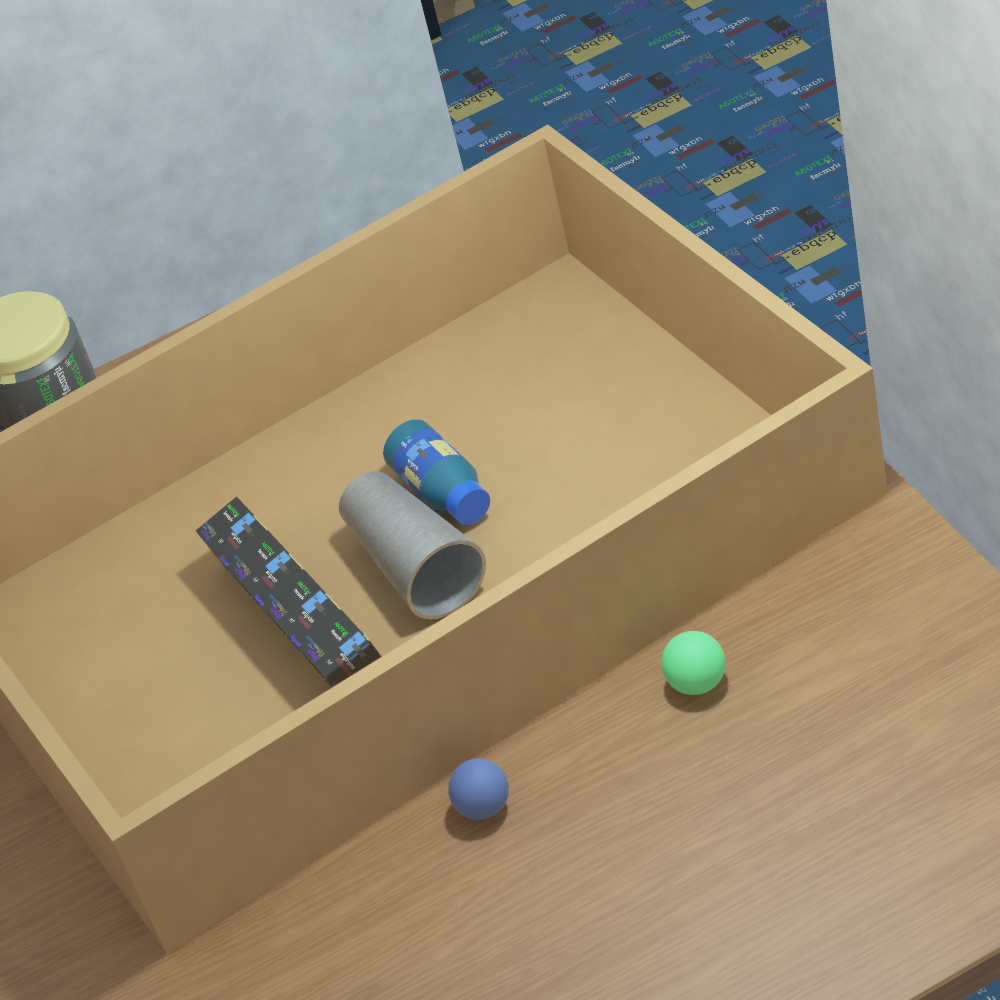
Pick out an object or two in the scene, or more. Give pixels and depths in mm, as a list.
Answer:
- bottle [436, 471]: 1865 mm
- ball [478, 789]: 1660 mm

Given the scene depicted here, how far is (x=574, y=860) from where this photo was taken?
1.649 metres

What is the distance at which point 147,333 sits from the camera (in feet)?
8.179

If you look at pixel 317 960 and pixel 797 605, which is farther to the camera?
pixel 797 605

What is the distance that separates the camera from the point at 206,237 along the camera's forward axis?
8.072 feet

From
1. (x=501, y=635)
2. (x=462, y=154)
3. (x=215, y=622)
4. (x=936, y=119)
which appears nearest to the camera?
(x=501, y=635)

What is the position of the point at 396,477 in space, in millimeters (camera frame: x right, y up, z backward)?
(-78, 17, -1931)

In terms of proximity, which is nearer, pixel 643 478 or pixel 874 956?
pixel 874 956

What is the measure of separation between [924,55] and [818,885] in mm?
823

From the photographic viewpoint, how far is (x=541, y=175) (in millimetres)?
2019

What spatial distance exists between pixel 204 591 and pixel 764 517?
420 mm

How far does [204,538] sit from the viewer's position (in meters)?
1.855

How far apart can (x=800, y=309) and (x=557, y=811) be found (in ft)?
4.405

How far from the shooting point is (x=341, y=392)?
2.012m

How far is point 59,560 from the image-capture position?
1.937 m

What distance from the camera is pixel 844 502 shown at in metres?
1.805

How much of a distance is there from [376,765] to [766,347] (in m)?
0.428

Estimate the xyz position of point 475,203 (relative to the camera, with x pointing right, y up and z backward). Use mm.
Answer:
(-19, 231, -1996)
